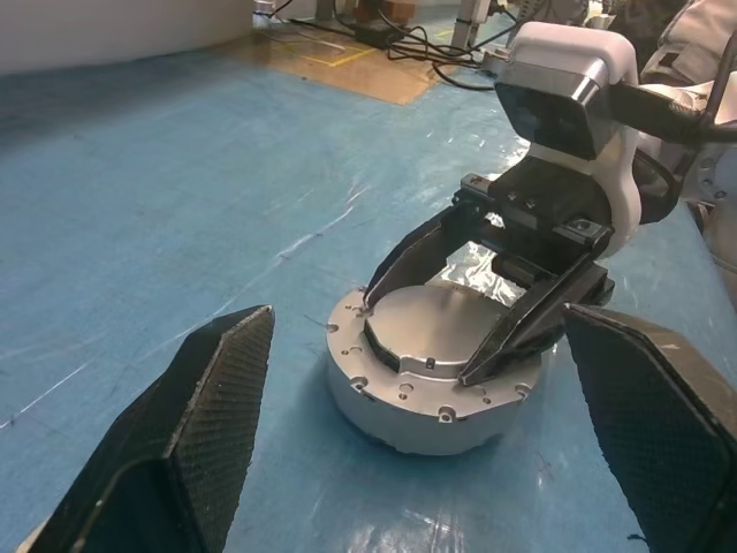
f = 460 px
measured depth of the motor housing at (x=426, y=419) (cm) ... 16.8
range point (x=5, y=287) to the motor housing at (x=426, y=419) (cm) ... 23.0
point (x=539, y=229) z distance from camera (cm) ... 19.9
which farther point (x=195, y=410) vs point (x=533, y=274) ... point (x=533, y=274)
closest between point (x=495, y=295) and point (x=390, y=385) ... point (x=390, y=385)
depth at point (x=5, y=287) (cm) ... 23.6
